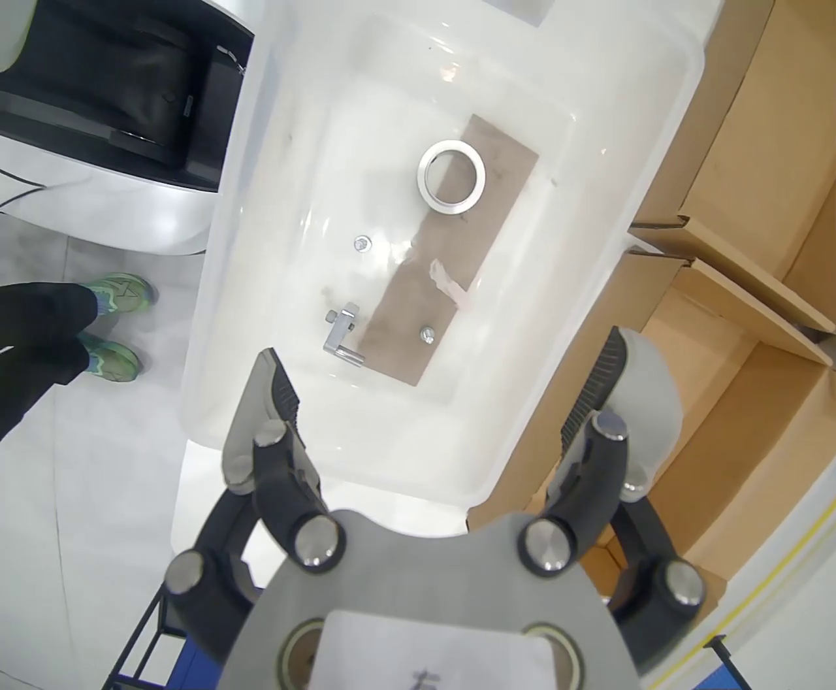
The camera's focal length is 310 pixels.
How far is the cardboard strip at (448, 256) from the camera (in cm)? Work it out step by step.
Real span ~ 5.9 cm
Edge pixels: (414, 237), (477, 272)
Span in pixels = sqrt((477 - 414)**2 + (272 - 237)**2) = 72 px
Depth = focal length * real span / span in pixels = 310 * 5.9 / 72 = 25.4 cm
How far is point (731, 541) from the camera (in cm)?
41.6
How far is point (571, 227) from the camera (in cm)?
25.9
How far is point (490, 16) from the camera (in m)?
0.20
